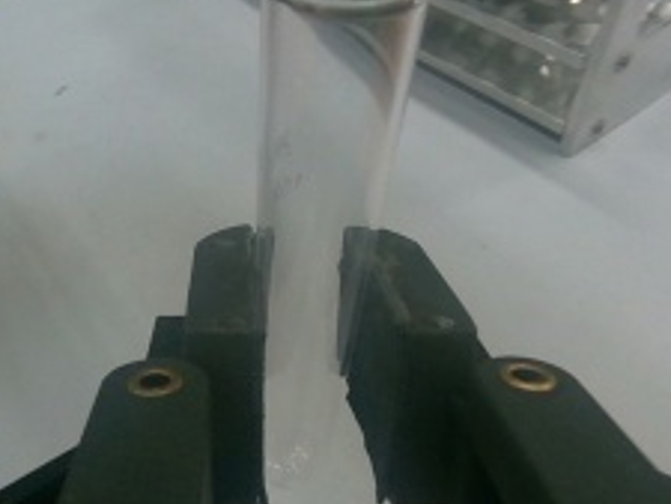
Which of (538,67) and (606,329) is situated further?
(538,67)

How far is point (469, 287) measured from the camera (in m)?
0.242

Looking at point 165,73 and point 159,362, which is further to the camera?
point 165,73

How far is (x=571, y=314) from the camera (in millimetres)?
234

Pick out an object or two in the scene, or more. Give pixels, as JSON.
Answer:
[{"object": "clear glass test tube", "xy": [326, 156]}]

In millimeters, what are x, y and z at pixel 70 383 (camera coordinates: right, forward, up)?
(-91, 212, -45)

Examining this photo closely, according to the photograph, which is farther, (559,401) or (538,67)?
(538,67)

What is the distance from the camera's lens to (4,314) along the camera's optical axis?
232 millimetres

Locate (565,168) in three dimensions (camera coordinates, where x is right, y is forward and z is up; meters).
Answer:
(0.095, 0.288, 0.035)

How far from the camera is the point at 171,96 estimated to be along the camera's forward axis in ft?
1.082

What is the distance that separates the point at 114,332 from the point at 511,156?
18.3cm

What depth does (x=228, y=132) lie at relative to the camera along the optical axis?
0.308 metres

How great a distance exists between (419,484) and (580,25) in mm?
235

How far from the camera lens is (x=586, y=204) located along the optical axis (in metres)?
0.273

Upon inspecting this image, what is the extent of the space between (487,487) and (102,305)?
193mm

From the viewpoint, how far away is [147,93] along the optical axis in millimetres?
331

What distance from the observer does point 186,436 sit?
62 millimetres

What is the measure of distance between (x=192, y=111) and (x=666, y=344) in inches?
8.89
